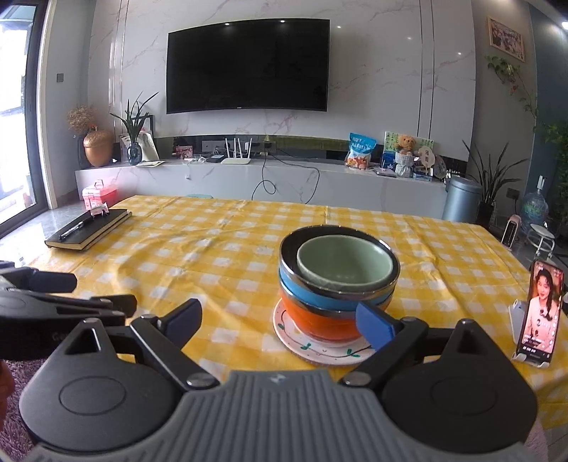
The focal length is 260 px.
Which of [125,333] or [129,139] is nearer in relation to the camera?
[125,333]

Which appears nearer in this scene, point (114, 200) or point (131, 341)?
point (131, 341)

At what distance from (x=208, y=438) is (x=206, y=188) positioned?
6.125 feet

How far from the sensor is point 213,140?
6.241ft

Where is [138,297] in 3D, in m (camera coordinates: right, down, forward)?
(-0.210, 0.087, 0.350)

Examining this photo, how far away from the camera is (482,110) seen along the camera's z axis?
1440mm

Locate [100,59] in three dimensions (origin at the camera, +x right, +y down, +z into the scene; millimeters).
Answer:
(-1673, -1679, 1630)

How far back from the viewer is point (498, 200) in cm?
170.1

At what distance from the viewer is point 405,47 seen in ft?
4.489

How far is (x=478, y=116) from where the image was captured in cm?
146.9

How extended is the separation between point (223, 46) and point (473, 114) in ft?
6.305

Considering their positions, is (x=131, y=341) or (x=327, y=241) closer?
(x=131, y=341)

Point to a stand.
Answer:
[516, 321]

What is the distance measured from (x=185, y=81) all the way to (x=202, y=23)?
51.4cm

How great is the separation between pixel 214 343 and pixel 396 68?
1.982 metres

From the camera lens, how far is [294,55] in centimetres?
145.8

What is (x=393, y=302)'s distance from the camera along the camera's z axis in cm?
36.3

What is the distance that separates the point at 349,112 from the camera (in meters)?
1.662
